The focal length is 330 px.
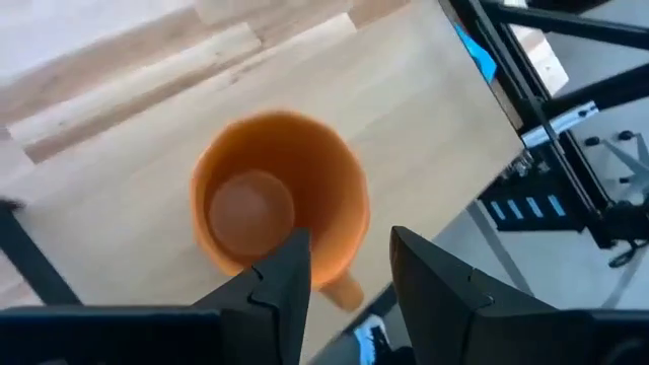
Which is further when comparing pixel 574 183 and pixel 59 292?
pixel 574 183

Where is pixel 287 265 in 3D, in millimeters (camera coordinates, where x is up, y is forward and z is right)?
(-19, 76, -9)

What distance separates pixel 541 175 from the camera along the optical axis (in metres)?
0.637

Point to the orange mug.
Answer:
(279, 198)

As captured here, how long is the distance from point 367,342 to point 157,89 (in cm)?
123.9

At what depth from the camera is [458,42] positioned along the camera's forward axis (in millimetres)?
367

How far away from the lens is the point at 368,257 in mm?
291

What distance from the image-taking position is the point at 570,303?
1888 millimetres

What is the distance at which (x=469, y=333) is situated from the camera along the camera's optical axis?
2.40 inches

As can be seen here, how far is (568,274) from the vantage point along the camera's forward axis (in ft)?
6.278

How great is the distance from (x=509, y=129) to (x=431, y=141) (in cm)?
11.6

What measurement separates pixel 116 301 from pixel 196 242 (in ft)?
0.202

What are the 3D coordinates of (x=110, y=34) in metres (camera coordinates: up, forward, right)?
(0.168, 0.363, -0.243)

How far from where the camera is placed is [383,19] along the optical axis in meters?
0.331

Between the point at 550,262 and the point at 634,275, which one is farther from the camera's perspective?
the point at 634,275

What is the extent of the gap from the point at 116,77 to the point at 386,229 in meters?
0.336

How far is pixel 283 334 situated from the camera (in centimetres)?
6.2

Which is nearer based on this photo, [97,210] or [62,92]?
[97,210]
